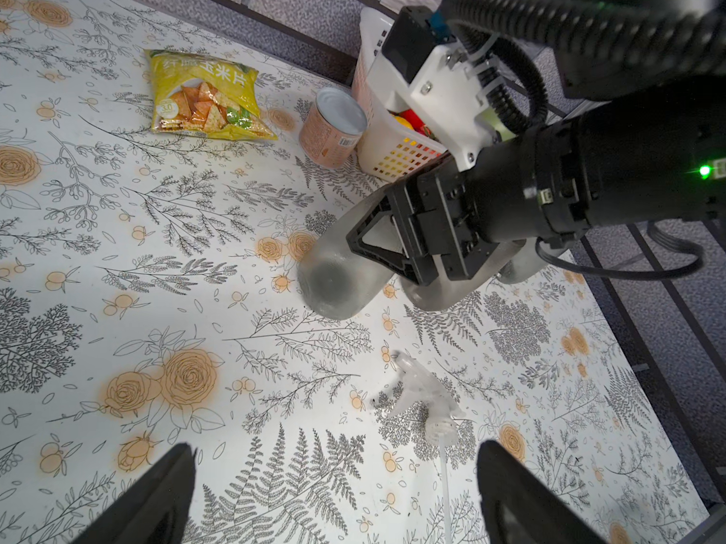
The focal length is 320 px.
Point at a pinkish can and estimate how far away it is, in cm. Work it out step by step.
Pixel: (333, 127)
Edges: (307, 115), (358, 142)
Apparent span = sqrt((358 - 307)**2 + (142 - 115)**2) = 58 px
Real span ~ 7.1 cm
Depth = focal length * real span / apparent span = 320 * 7.1 / 58 = 39.2 cm
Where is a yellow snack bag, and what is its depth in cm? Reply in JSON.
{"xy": [206, 101], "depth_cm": 34.3}
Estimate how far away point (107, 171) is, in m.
0.301
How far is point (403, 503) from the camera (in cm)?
28.9
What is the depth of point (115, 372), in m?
0.235
